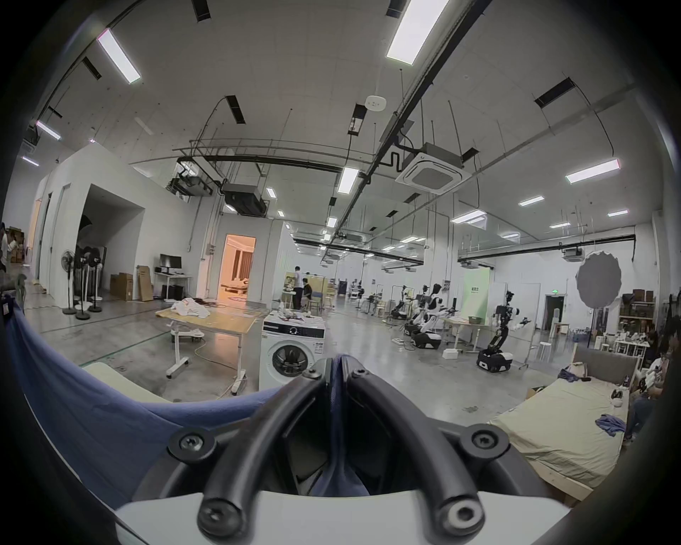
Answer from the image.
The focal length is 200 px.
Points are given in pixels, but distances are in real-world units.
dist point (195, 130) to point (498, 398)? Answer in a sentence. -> That's roughly 962 cm.
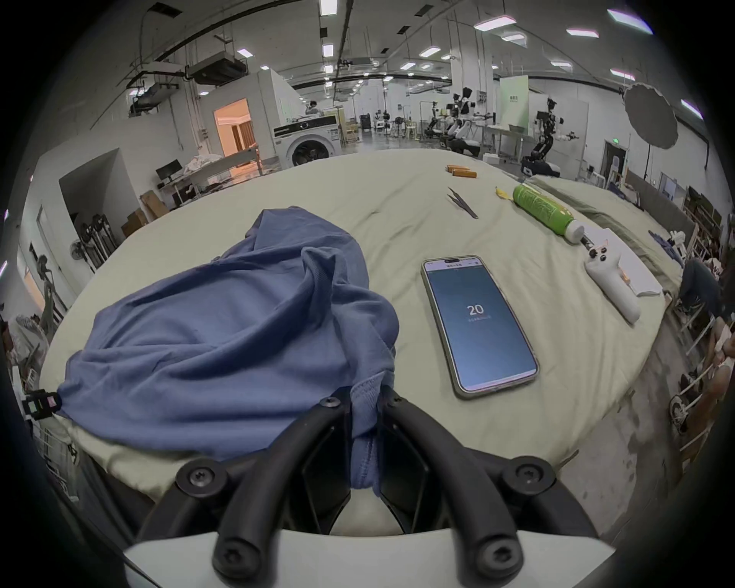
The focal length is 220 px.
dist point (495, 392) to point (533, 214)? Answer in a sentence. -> That's roughly 38 cm.
